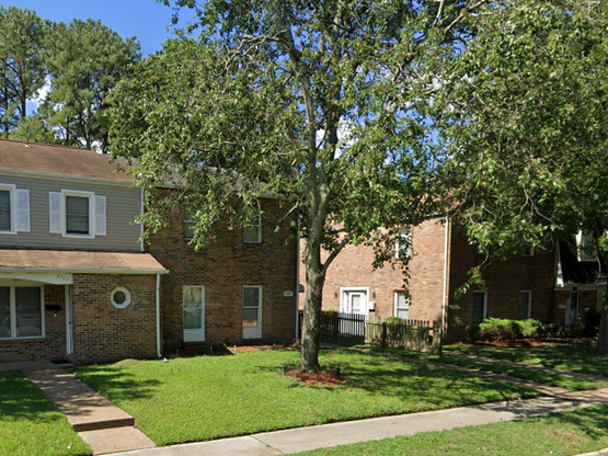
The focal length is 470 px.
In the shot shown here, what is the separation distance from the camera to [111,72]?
32.6 meters

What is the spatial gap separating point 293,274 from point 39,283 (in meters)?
8.55

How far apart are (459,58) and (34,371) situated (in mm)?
12221

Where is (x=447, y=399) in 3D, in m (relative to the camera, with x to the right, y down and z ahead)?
(3.11, 3.72, 10.32)

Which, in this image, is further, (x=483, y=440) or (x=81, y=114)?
(x=81, y=114)

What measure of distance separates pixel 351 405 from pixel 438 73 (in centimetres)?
678

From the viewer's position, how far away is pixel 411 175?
32.1 ft

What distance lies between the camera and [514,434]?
8081 millimetres

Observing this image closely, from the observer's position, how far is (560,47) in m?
8.16

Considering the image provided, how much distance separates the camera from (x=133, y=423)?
314 inches

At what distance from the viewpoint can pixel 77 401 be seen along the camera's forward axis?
905 cm

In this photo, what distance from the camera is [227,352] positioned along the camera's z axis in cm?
1553

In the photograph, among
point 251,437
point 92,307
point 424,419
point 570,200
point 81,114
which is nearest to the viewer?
point 251,437

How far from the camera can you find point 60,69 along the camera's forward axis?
31439 mm

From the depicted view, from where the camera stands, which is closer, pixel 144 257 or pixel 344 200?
pixel 344 200

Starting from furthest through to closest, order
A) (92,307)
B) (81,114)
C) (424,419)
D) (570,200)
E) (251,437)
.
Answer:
(81,114), (92,307), (570,200), (424,419), (251,437)

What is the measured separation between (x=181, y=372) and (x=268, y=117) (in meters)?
6.61

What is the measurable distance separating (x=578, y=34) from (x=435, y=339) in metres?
11.4

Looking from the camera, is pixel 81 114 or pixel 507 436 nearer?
pixel 507 436

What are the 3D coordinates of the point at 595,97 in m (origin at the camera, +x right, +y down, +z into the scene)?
(6.16, -2.77, 10.14)

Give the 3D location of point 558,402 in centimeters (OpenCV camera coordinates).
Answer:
(571, 393, 1076)

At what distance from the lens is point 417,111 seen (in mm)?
9616

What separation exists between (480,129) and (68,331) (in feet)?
41.5
